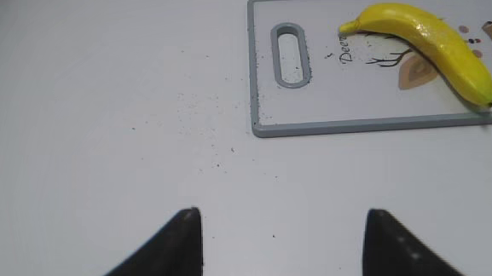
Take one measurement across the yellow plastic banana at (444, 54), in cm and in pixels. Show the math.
Real size ~ 16.2 cm
Opposite edges: (363, 11), (491, 79)
Size in the image = sqrt((491 - 363)**2 + (79 - 11)**2) = 145 px
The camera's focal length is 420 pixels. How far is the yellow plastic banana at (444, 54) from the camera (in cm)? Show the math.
Distance = focal length * real size / size in the image = 420 * 16.2 / 145 = 46.9 cm
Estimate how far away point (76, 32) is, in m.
0.555
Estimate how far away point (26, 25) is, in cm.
57.3
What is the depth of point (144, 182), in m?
0.404
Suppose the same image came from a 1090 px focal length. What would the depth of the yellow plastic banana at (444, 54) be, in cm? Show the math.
Distance = focal length * real size / size in the image = 1090 * 16.2 / 145 = 121.8 cm
